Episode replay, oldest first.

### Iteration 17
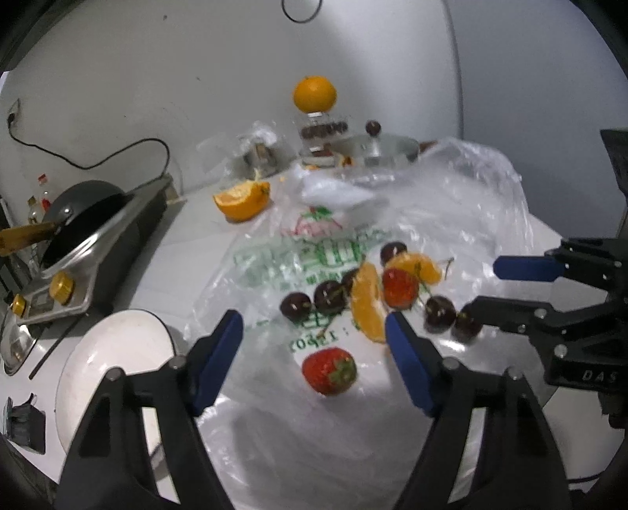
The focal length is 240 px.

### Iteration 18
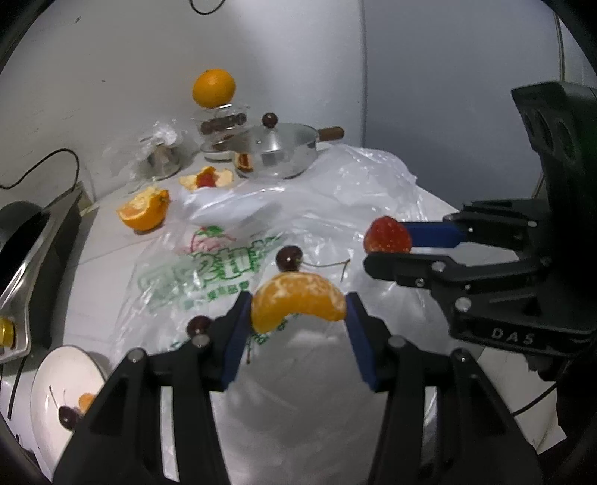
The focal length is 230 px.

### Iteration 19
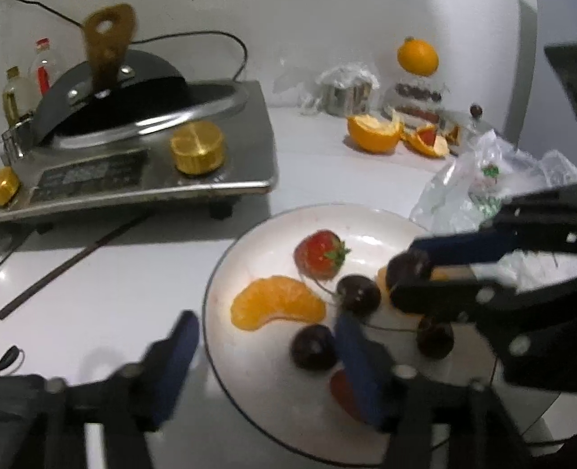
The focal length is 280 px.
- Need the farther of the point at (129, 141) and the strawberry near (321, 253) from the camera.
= point at (129, 141)
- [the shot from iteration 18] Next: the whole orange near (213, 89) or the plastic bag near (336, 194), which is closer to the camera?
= plastic bag
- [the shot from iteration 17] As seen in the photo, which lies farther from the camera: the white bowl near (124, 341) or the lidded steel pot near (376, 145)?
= lidded steel pot
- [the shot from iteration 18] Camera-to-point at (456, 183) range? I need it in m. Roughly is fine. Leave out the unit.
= 0.44
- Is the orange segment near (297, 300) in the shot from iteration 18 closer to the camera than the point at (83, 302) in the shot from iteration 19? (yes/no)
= Yes.
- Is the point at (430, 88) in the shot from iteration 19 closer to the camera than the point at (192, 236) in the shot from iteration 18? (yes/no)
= No.
